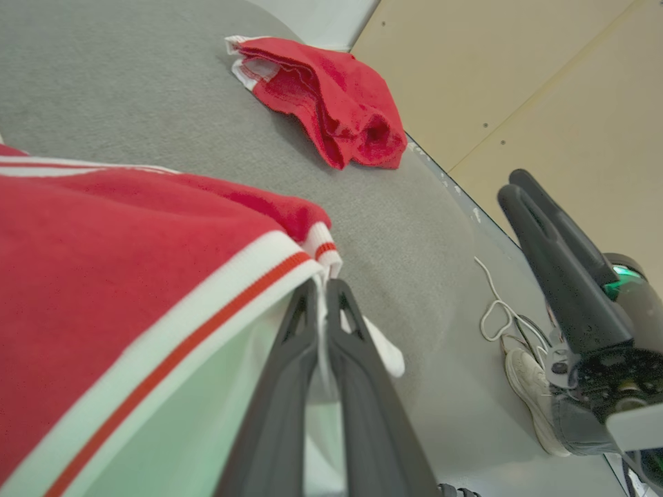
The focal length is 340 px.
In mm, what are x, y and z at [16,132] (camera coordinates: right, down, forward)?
(-186, -68, 184)

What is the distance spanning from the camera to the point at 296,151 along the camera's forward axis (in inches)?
12.72

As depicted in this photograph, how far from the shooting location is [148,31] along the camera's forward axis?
1.034ft

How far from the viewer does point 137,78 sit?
0.881ft

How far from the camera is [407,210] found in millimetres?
371

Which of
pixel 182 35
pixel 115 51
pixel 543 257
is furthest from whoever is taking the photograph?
pixel 182 35

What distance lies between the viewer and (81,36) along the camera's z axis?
26.7 centimetres

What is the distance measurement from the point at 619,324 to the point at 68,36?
0.411 metres

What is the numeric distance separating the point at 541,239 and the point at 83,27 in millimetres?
382

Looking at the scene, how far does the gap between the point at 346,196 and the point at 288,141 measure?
77 mm

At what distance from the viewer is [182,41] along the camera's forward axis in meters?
0.331

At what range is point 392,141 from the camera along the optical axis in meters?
0.355

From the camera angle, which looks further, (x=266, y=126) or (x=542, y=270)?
(x=266, y=126)

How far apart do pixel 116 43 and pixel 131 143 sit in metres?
0.134

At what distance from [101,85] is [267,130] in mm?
136

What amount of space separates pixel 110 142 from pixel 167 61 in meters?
0.135

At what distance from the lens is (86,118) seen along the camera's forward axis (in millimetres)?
216

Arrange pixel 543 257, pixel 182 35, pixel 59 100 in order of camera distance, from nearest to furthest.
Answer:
1. pixel 543 257
2. pixel 59 100
3. pixel 182 35

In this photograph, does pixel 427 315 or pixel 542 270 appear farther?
pixel 427 315

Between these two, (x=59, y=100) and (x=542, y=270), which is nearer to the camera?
(x=542, y=270)

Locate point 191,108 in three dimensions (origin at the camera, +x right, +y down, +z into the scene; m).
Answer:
(-0.119, -0.120, 0.281)

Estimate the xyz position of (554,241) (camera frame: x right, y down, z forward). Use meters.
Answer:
(0.096, -0.003, 0.151)

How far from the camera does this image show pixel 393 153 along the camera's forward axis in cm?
35.8
